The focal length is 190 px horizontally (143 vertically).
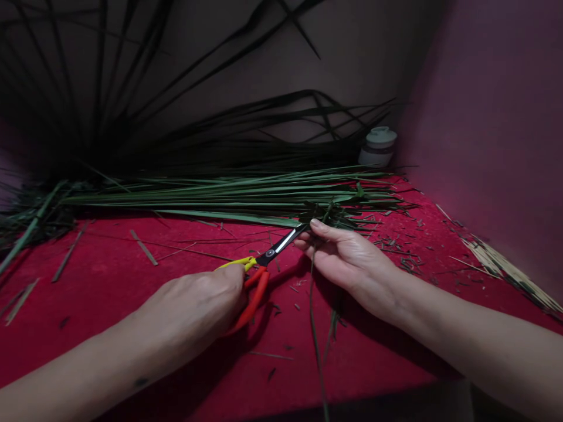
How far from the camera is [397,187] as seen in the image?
0.38 metres

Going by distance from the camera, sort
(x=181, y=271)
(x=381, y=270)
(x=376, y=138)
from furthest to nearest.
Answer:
(x=376, y=138) → (x=181, y=271) → (x=381, y=270)

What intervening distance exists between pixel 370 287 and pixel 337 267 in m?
0.04

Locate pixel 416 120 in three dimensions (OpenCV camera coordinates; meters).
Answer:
(0.277, -0.248, 0.344)

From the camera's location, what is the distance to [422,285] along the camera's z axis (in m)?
0.15

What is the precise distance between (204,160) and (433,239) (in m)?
0.52

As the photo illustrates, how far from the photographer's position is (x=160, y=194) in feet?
1.27

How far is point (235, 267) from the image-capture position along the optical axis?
0.21 metres

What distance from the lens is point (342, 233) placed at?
20.2cm

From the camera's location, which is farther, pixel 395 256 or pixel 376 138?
pixel 376 138

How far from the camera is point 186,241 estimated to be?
1.056ft

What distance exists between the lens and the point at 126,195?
1.288ft

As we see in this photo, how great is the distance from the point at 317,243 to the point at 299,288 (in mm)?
76

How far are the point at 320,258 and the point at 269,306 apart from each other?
0.302 feet

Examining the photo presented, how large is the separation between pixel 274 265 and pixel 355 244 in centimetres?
12.7

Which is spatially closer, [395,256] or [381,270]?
[381,270]

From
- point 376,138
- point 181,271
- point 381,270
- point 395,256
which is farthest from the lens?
point 376,138

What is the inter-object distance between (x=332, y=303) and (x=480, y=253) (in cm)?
24.0

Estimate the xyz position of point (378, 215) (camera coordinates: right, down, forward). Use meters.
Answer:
(0.180, 0.011, 0.320)

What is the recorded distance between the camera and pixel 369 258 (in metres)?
0.17

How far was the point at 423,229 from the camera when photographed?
28.3 centimetres

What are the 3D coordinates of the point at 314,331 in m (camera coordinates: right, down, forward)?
(0.035, 0.168, 0.193)
